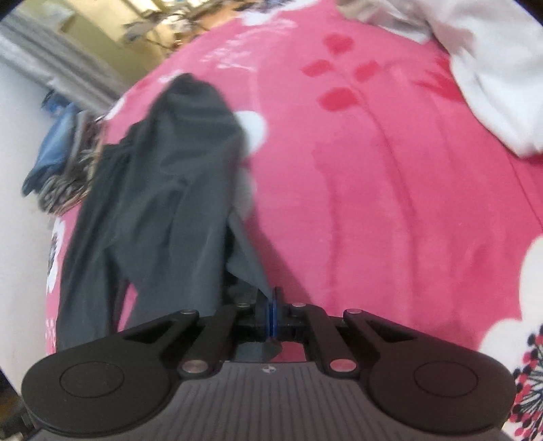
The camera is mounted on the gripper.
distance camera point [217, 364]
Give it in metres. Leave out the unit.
0.058
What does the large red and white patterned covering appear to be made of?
It appears to be made of woven fabric.
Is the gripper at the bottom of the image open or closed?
The gripper appears to be closed.
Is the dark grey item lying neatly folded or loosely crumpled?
It is loosely crumpled rather than neatly folded.
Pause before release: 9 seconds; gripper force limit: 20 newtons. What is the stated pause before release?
9 seconds
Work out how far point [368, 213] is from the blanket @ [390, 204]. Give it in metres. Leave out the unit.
0.022
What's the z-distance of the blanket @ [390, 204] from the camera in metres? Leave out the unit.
0.201
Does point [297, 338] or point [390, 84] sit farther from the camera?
point [390, 84]
